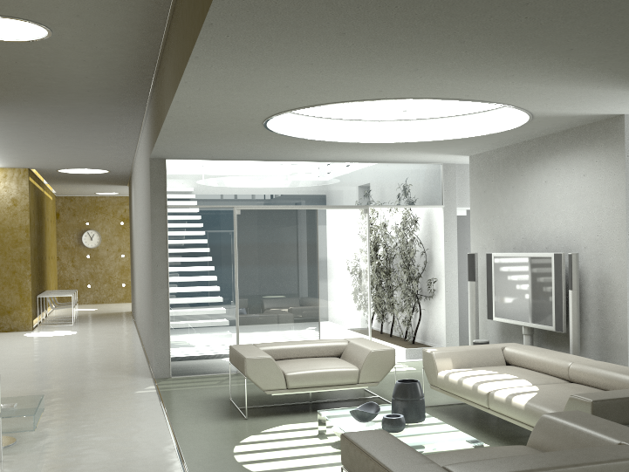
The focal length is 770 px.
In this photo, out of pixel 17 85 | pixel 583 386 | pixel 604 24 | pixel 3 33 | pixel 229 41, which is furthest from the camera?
pixel 17 85

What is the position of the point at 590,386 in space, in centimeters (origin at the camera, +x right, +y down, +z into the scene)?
(218, 119, 596)

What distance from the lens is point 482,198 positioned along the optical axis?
9468 mm

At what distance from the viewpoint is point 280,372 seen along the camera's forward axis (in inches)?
283

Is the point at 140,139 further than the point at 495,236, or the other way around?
the point at 140,139

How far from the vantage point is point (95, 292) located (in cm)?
2398

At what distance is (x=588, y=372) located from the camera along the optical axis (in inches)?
234

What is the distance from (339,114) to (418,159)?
215cm

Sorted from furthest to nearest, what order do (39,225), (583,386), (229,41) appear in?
(39,225) → (583,386) → (229,41)

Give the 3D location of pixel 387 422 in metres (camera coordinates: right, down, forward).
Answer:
(0.53, 1.36, 5.56)

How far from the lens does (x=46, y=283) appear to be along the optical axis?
19793 mm

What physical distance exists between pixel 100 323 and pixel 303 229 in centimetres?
890

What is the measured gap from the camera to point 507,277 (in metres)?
8.40

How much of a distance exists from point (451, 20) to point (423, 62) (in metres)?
0.89

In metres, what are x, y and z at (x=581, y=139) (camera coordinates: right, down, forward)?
(2.59, -0.94, 7.40)

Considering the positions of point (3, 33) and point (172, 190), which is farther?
point (172, 190)

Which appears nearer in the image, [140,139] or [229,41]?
[229,41]

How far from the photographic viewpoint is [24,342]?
13994 millimetres

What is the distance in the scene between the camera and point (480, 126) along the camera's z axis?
7933mm

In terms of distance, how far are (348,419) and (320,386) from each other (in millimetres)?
1213

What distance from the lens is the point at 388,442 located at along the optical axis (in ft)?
12.5

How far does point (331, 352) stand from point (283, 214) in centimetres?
251

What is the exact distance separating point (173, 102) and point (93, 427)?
3013 mm
